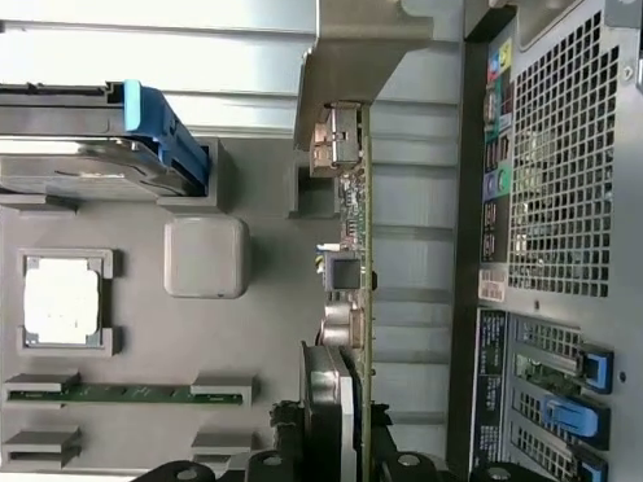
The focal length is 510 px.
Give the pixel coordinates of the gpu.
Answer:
(358,258)

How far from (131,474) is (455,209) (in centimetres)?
26.6

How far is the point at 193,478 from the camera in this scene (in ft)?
0.312

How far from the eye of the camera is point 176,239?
17.8 cm

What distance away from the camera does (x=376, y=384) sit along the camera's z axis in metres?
0.325

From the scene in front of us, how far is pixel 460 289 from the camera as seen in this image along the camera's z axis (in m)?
0.314

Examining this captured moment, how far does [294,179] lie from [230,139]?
2.57 inches

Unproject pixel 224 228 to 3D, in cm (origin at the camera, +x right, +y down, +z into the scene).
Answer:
(-3.4, -0.4, 17.8)

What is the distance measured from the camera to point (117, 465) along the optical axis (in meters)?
0.309

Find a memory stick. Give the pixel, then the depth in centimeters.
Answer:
(122,394), 29.5 centimeters

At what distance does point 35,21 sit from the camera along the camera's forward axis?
0.322 meters

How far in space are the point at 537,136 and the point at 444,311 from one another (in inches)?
4.95

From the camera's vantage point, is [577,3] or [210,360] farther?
[210,360]

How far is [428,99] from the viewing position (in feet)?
1.093

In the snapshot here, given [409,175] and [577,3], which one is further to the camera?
[409,175]

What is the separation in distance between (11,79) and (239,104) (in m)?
0.146

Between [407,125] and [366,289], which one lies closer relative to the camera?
[366,289]

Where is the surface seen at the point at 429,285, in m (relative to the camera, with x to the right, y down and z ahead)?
(0.069, 0.029, 0.329)

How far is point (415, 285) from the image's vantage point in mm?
329
